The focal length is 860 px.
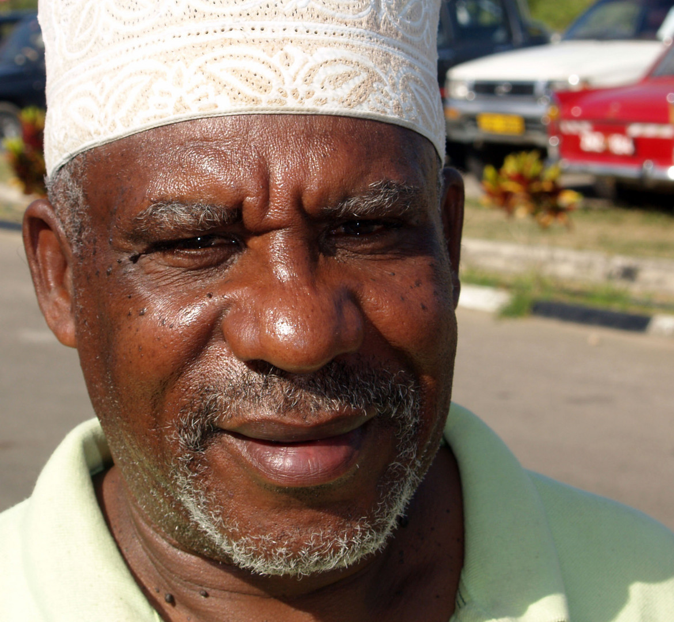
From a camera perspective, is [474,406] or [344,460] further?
[474,406]

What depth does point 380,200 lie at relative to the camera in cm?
157

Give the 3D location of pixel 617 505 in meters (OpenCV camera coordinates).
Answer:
(0.64, 0.44, 1.96)

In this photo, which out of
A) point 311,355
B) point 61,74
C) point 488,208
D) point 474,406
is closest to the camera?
point 311,355

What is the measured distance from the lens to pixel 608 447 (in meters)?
4.59

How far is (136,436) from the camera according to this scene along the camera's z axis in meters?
1.60

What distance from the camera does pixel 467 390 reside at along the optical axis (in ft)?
17.7

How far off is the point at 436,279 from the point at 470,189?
1034 centimetres

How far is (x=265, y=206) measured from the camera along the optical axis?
150cm

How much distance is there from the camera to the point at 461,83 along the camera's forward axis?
11312 mm

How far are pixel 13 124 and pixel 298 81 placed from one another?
1628 centimetres

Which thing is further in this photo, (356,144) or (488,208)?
(488,208)

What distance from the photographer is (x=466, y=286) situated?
7.21 m

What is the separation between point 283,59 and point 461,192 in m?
0.61

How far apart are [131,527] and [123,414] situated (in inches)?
13.1

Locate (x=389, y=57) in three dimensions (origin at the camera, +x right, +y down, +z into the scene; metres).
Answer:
(0.10, -0.48, 1.64)

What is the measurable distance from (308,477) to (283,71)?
2.33ft

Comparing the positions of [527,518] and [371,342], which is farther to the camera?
[527,518]

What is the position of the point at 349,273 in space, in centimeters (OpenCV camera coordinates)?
(2, -7, 157)

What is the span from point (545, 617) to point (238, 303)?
0.86 meters

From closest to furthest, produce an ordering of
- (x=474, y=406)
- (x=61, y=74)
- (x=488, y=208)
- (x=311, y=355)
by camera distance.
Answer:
(x=311, y=355)
(x=61, y=74)
(x=474, y=406)
(x=488, y=208)

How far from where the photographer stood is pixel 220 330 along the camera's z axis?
1500 millimetres

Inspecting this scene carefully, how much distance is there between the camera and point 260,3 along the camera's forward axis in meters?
1.51
